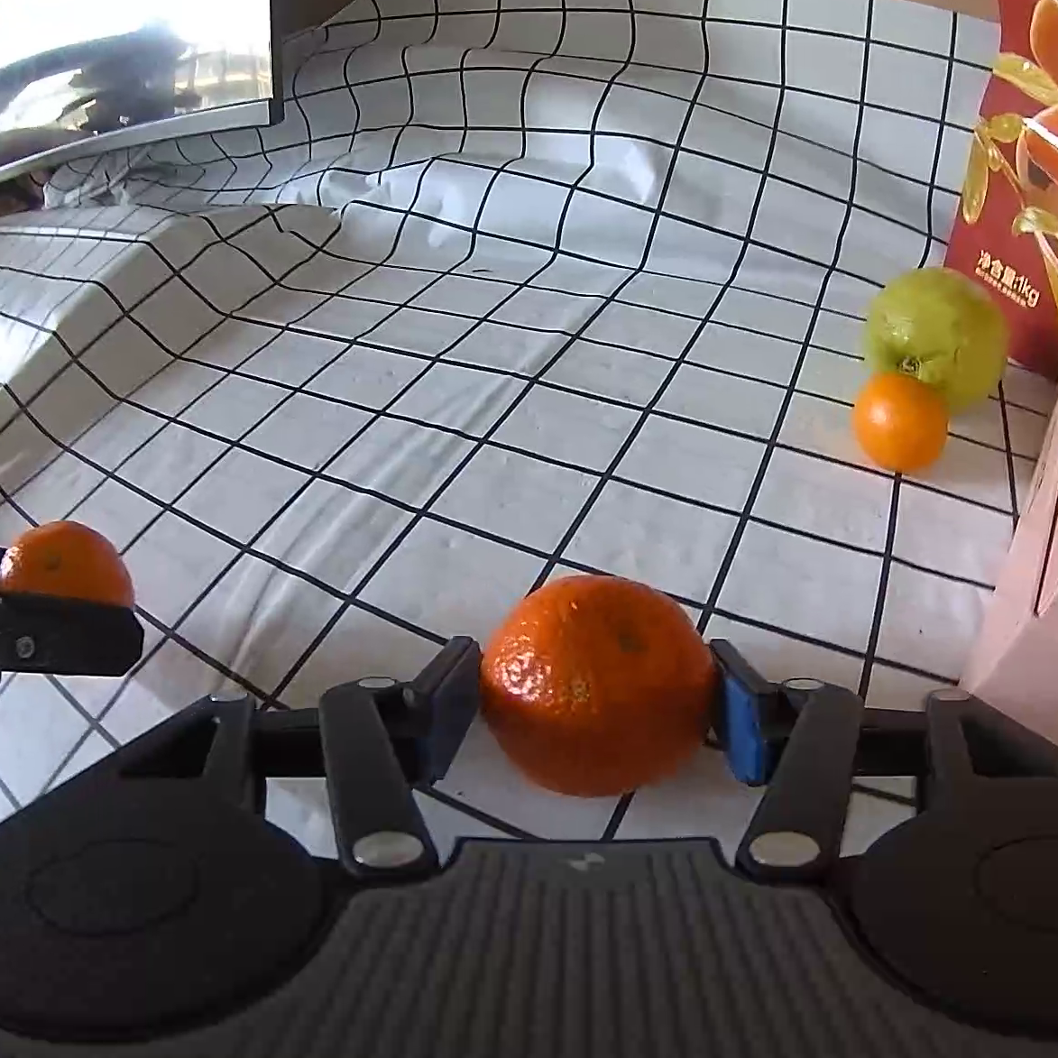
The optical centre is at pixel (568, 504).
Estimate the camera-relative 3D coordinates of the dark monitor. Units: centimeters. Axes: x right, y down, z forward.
-36.7, -36.0, 30.9
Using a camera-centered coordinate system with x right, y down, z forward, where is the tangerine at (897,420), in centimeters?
10.3, -2.4, 20.6
